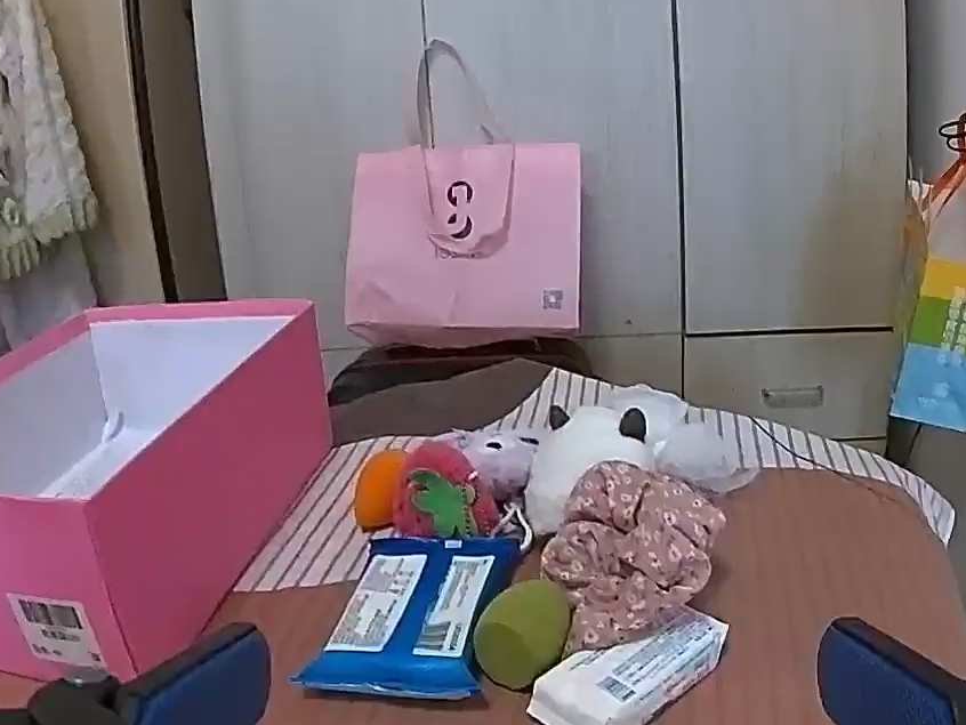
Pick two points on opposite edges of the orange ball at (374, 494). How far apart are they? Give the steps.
Real span ~ 4.9 cm
Edge pixels: (366, 530), (386, 450)
Apparent span = sqrt((386 - 366)**2 + (530 - 450)**2) = 82 px
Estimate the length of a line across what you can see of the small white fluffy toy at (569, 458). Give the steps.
Real span ~ 7.4 cm
Edge pixels: (528, 486), (642, 412)
Apparent span = sqrt((642 - 528)**2 + (486 - 412)**2) = 136 px
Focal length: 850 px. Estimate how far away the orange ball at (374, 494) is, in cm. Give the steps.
Distance = focal length * real span / apparent span = 850 * 4.9 / 82 = 50.8 cm
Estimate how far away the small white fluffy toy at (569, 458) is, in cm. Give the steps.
Distance = focal length * real span / apparent span = 850 * 7.4 / 136 = 46.2 cm
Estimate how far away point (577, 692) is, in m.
0.339
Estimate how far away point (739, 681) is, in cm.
36.9
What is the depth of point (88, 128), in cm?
124.7
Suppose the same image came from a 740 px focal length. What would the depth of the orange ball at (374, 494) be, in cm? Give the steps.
Distance = focal length * real span / apparent span = 740 * 4.9 / 82 = 44.2 cm
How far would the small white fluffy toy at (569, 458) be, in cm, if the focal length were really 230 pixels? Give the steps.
Distance = focal length * real span / apparent span = 230 * 7.4 / 136 = 12.5 cm
